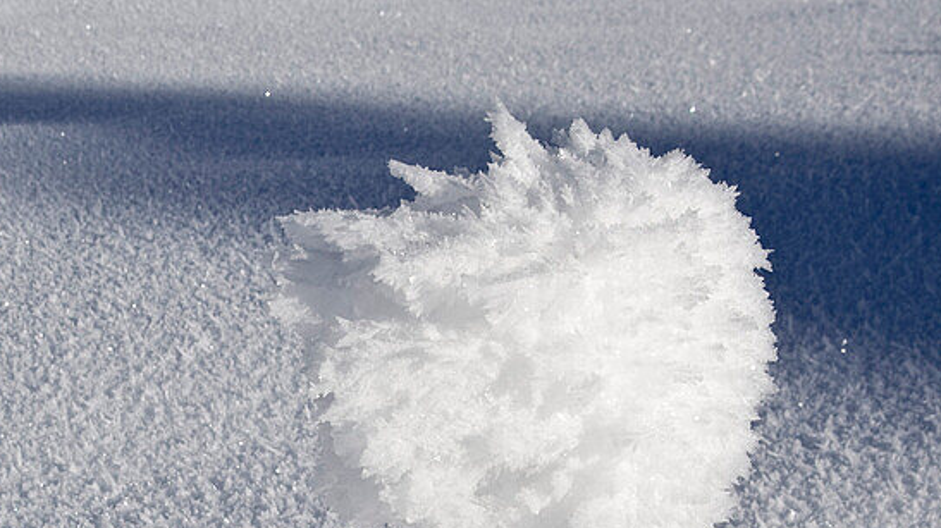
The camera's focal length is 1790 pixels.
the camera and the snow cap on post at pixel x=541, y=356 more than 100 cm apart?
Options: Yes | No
No
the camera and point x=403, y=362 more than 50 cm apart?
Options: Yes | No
Yes
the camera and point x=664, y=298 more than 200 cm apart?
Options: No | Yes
No
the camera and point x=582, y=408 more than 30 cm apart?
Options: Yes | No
Yes
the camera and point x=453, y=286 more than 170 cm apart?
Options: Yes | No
No
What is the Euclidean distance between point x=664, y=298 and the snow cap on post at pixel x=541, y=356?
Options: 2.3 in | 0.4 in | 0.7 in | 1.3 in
2.3 in
